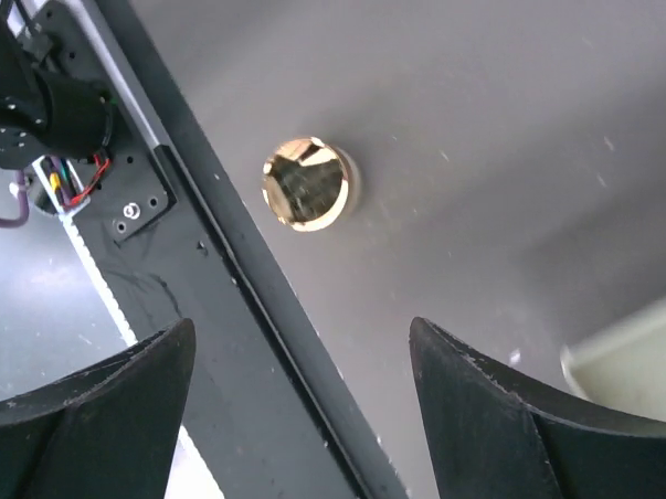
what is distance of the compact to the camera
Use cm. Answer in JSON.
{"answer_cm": 26.8}
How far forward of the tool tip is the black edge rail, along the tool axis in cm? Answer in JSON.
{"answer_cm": 11.7}
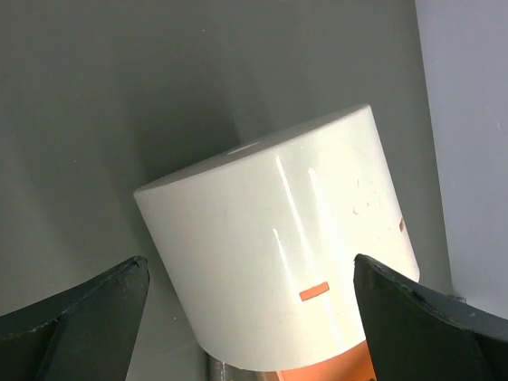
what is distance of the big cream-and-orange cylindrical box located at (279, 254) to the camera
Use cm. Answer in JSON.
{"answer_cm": 25.0}
